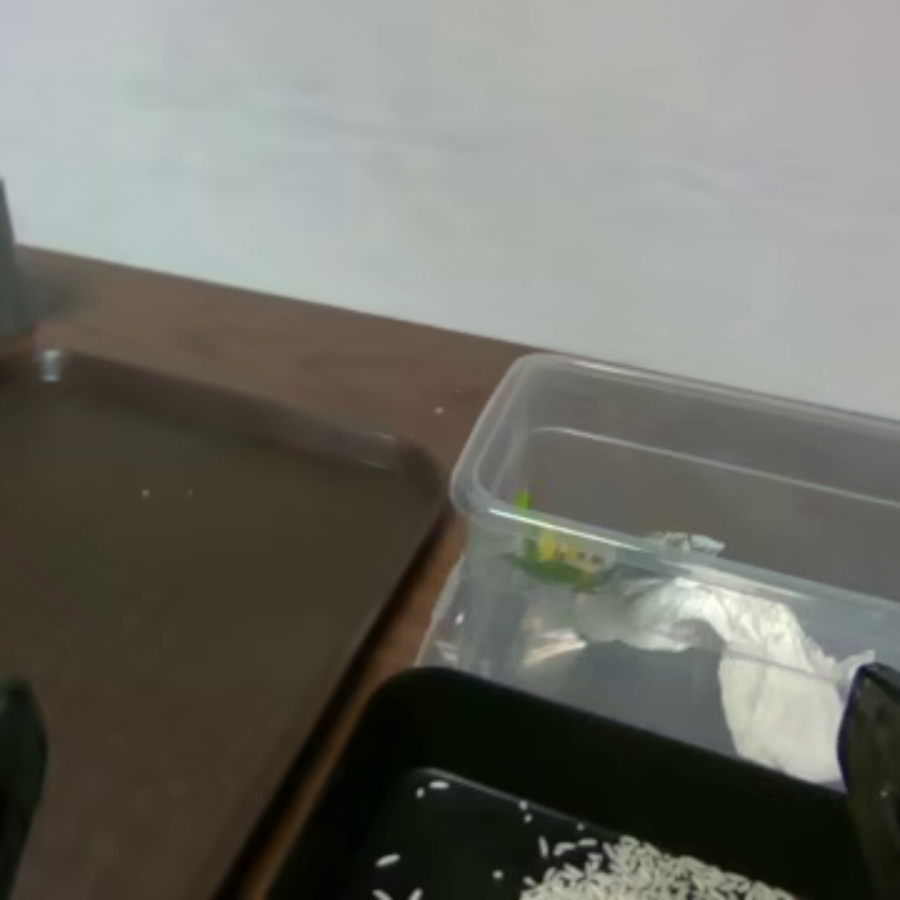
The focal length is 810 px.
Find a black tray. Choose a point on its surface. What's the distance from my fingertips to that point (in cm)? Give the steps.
Where the fingertips would meet: pixel (423, 744), depth ≈ 9.5 cm
Black tray: pixel (451, 728), depth ≈ 27.8 cm
Ahead = object depth − fingertip depth = 27.8 − 9.5 = 18.3 cm
Right of the fingertips ≈ 0.9 cm
Down from the fingertips ≈ 6.2 cm
Total distance = √(ahead² + right² + down²) = √(18.3² + 0.9² + 6.2²) = 19.3 cm
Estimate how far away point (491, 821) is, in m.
0.270
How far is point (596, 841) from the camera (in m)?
0.265
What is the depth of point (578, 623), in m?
0.285
